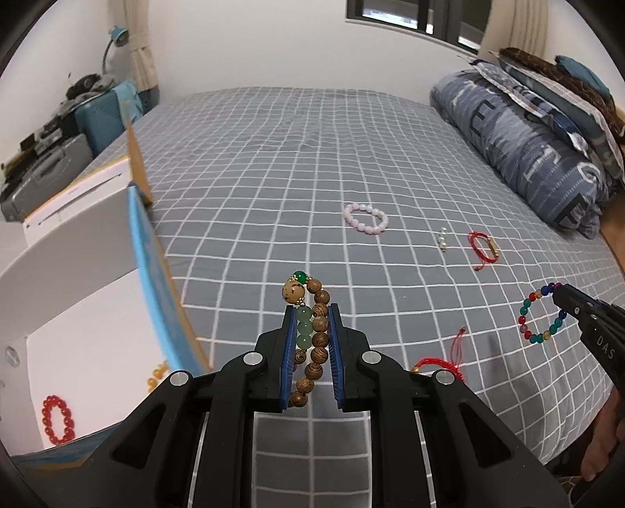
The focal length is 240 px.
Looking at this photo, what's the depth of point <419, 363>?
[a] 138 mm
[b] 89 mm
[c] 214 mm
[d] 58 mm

[c] 214 mm

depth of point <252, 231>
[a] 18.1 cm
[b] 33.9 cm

[b] 33.9 cm

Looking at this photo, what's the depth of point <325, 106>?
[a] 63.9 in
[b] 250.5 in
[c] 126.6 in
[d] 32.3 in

[d] 32.3 in

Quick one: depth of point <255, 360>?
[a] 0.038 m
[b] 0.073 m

[b] 0.073 m

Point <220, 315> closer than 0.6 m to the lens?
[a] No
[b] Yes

[b] Yes

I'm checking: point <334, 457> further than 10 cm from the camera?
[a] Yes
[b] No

[a] Yes

